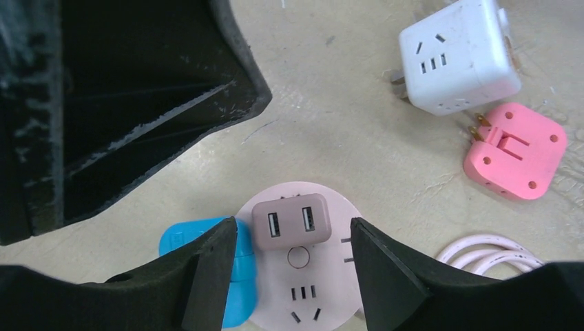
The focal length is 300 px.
Cropping away the lower part of the picture bit by bit, which of the white cube adapter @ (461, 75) or the pink square plug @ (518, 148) is the last to remain?
Answer:
The white cube adapter
Suppose the image is mirrored across its horizontal midline. Is the pink square plug then right or left of centre?
Answer:
Right
Would rotating the camera to the right push the white cube adapter further from the centre of view?
Answer:
No
Would the left arm have the shorter reach to the white cube adapter, if arms stood at the photo's left and right edges?
Answer:
No
